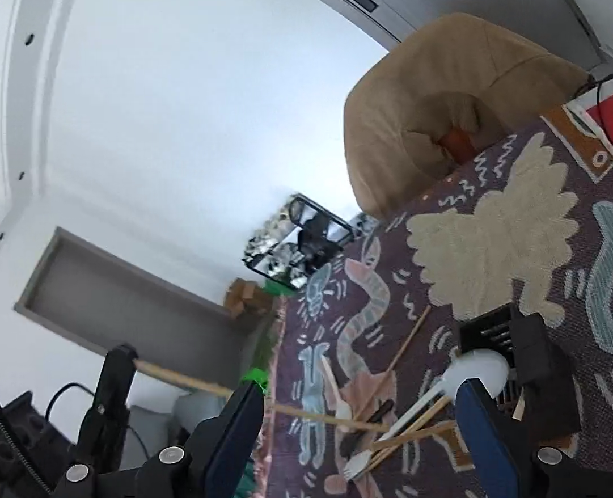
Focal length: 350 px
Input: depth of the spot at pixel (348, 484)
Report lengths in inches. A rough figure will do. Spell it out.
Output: Fifteen inches
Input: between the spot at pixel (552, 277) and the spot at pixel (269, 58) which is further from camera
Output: The spot at pixel (269, 58)
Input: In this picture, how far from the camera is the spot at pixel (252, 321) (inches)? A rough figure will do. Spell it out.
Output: One hundred twenty inches
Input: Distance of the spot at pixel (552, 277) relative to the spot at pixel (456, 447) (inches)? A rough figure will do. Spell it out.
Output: Eight inches
